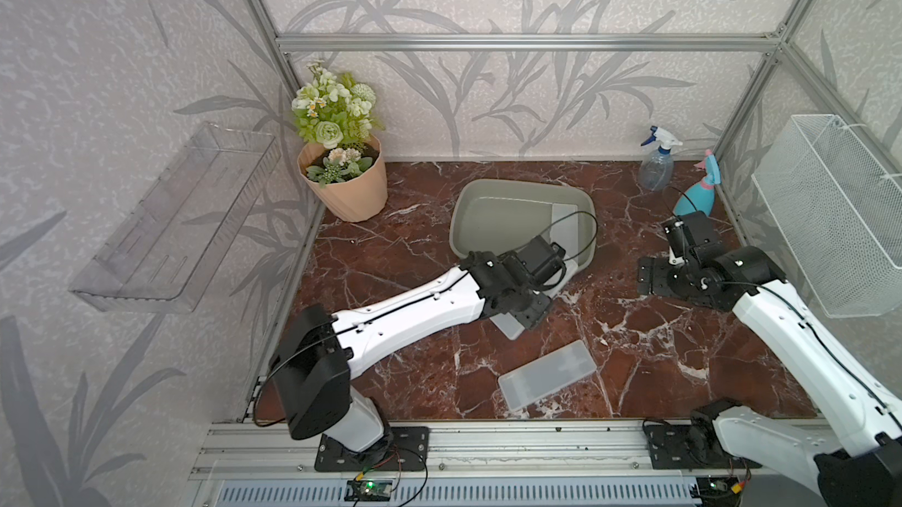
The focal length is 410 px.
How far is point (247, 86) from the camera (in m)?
0.894
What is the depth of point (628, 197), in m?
1.151
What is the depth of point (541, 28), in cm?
96.4
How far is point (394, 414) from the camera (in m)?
0.796
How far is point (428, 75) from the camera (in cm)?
105.0
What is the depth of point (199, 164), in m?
0.749
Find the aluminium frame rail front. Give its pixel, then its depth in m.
(458, 452), 0.758 m
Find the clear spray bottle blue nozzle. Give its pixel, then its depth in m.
(656, 170), 1.167 m
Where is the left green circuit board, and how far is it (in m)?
(355, 490), 0.713 m
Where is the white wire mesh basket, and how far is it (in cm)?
(869, 256), 61.3 cm
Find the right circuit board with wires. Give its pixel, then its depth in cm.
(720, 496), 72.5 cm
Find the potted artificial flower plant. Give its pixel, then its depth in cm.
(345, 165), 95.8 cm
